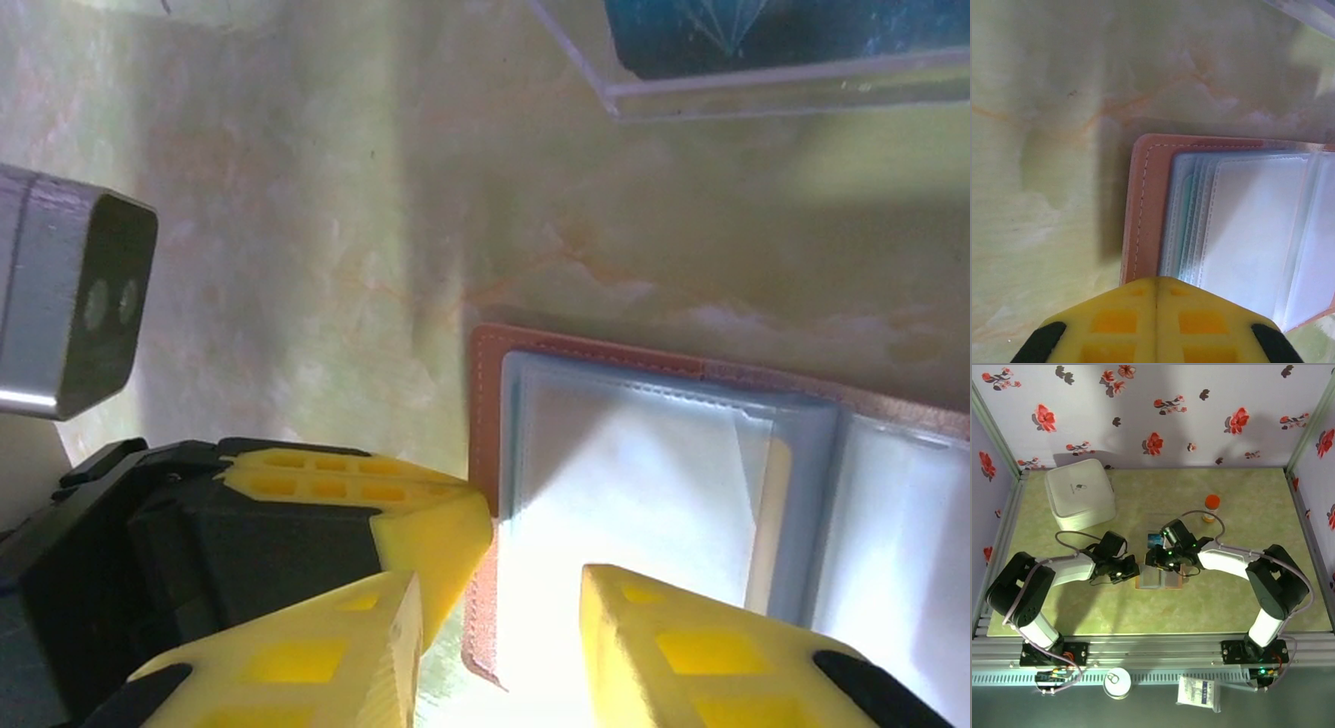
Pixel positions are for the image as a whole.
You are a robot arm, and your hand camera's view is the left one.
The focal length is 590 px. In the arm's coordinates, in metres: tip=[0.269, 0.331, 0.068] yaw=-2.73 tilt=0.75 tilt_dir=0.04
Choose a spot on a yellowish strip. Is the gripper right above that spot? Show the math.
Yellowish strip: pixel (774, 518)
Spot straight below the gripper: (622, 512)
Error right in the picture ~ 0.029 m
Error up in the picture ~ 0.006 m
Picture right, in the arm's axes = (cos(yaw), sin(yaw)) = (cos(-2.73), sin(-2.73)) = (-0.916, -0.400)
Picture up, in the arm's axes = (-sin(yaw), cos(yaw)) = (0.400, -0.916)
Move = error right * picture right + error up * picture up = 0.029 * (-0.916, -0.400) + 0.006 * (0.400, -0.916) = (-0.024, -0.017) m
New position = tip + move = (0.269, 0.331) + (-0.024, -0.017) = (0.245, 0.314) m
Length of the move = sqrt((-0.024)**2 + (-0.017)**2) = 0.029 m
Lined up (within 0.02 m)? 0.029 >= 0.02, so no
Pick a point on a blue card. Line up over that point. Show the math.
Blue card: pixel (760, 33)
Spot straight below the gripper: (622, 512)
Error right in the picture ~ 0.023 m
Error up in the picture ~ 0.085 m
Picture right, in the arm's axes = (cos(yaw), sin(yaw)) = (cos(-2.73), sin(-2.73)) = (-0.916, -0.400)
Picture up, in the arm's axes = (-sin(yaw), cos(yaw)) = (0.400, -0.916)
Move = error right * picture right + error up * picture up = 0.023 * (-0.916, -0.400) + 0.085 * (0.400, -0.916) = (0.013, -0.087) m
New position = tip + move = (0.269, 0.331) + (0.013, -0.087) = (0.282, 0.244) m
Length of the move = sqrt(0.013**2 + (-0.087)**2) = 0.088 m
Lined up before moving (within 0.02 m)? 0.088 >= 0.02, so no
